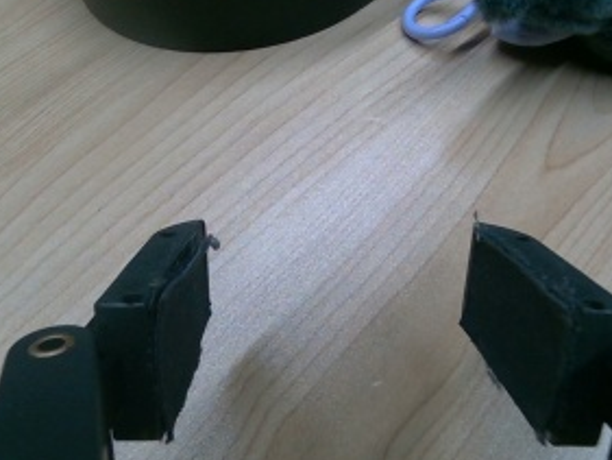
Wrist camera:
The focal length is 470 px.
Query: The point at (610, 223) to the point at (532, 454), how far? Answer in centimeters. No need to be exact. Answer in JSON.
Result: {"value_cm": 7}
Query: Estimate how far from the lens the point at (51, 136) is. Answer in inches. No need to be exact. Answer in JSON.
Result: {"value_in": 6}
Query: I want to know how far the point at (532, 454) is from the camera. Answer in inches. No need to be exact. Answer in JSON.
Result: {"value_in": 4}
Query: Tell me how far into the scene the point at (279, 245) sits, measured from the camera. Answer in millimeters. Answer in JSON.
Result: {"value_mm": 138}
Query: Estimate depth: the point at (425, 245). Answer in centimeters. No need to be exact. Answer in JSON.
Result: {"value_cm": 14}
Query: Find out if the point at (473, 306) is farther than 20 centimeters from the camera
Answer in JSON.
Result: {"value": false}
